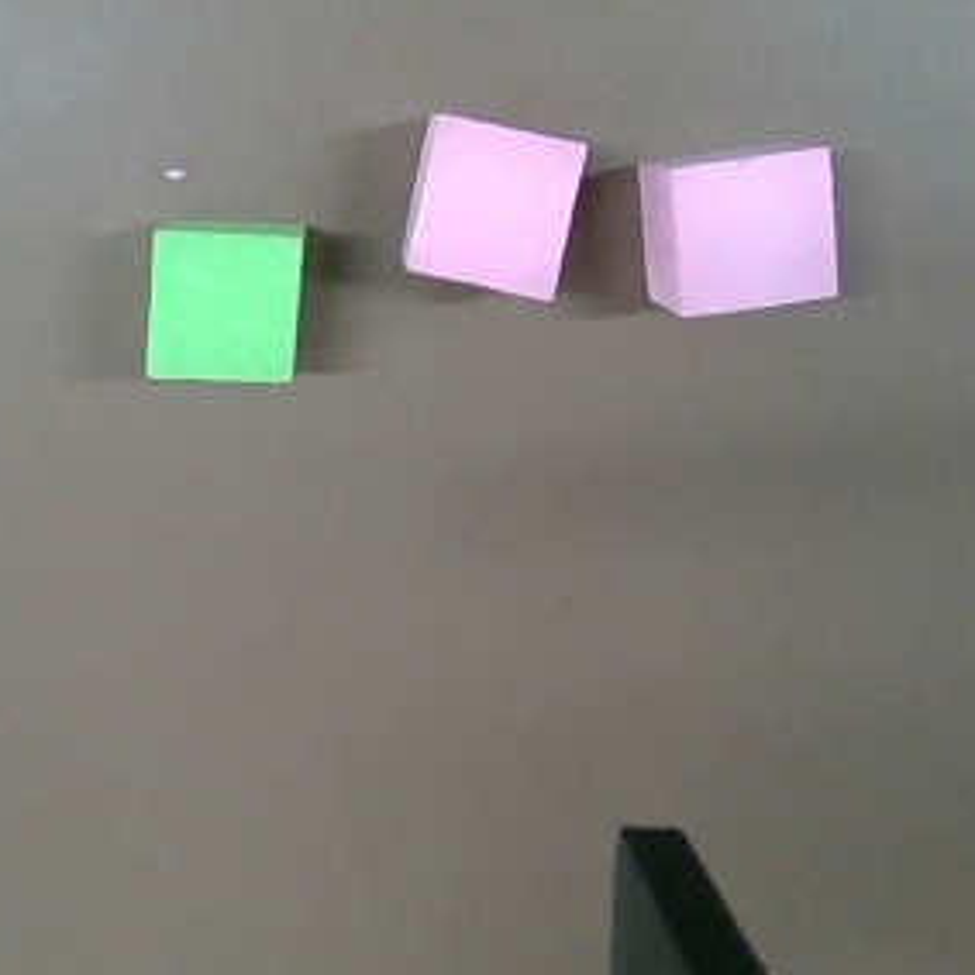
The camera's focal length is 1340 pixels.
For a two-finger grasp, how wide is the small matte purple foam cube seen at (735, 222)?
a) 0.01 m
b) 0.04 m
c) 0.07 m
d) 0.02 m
c)
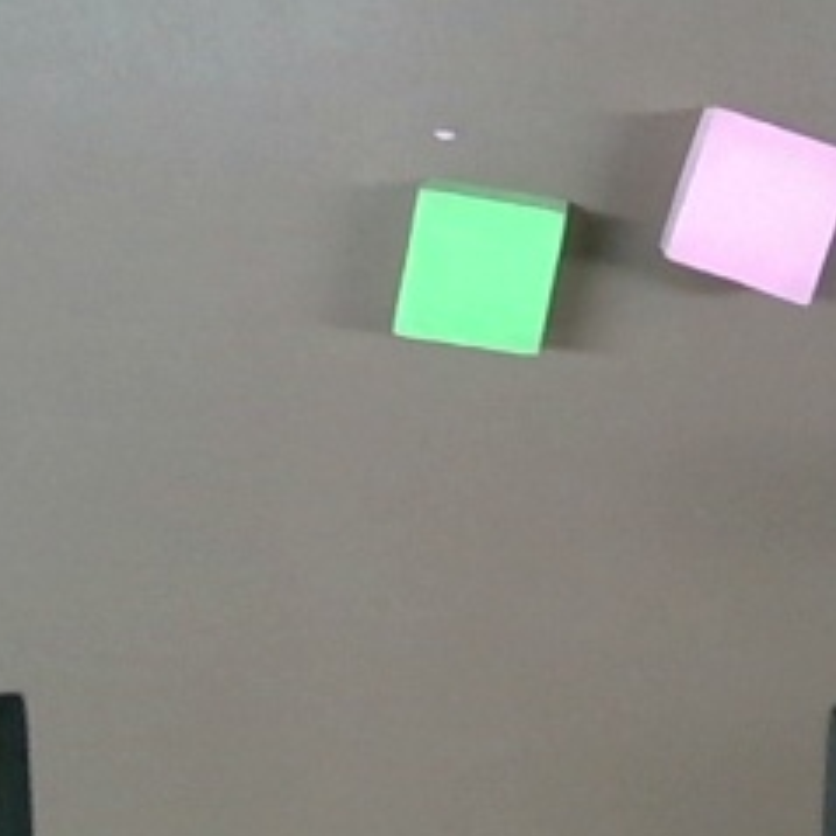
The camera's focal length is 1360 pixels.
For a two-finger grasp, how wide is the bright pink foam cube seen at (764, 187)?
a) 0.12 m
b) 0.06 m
b)
